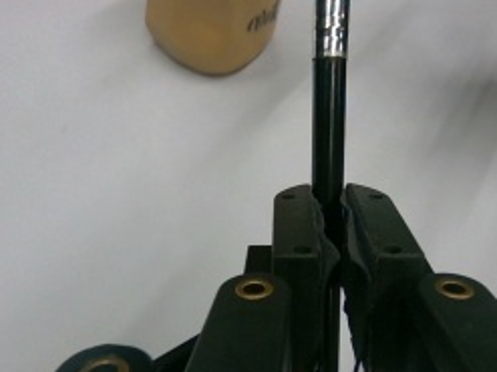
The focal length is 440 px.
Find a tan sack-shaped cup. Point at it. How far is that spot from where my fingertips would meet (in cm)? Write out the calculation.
Where the fingertips would meet: pixel (337, 266), depth ≈ 11.2 cm
Tan sack-shaped cup: pixel (210, 33), depth ≈ 24.3 cm
Forward = object depth - fingertip depth = 24.3 - 11.2 = 13.1 cm
Right of the fingertips ≈ -5.9 cm
Down from the fingertips ≈ -12.3 cm
Total distance = √(forward² + right² + down²) = √(13.1² + (-5.9)² + (-12.3)²) = 18.9 cm
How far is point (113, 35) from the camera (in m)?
0.269
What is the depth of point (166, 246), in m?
0.205
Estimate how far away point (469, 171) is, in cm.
27.9
